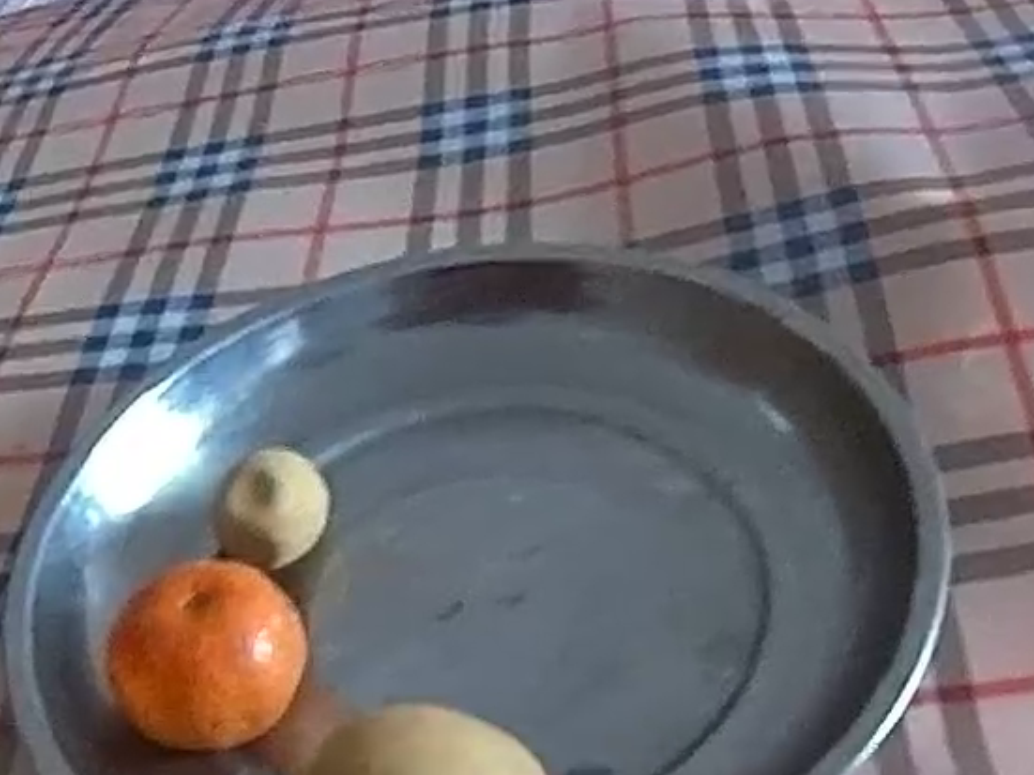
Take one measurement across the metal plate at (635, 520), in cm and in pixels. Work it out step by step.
Actual size: about 21.2 cm
Opposite edges: (22, 544), (945, 554)
Apparent size = sqrt((945 - 22)^2 + (554 - 544)^2) = 923 px
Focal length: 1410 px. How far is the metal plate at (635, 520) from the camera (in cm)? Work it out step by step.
Depth = focal length * actual size / apparent size = 1410 * 21.2 / 923 = 32.4 cm
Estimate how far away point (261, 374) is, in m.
0.379
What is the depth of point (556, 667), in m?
0.312
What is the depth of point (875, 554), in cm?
29.8
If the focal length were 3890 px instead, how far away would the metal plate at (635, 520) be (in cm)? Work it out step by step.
Depth = focal length * actual size / apparent size = 3890 * 21.2 / 923 = 89.3 cm
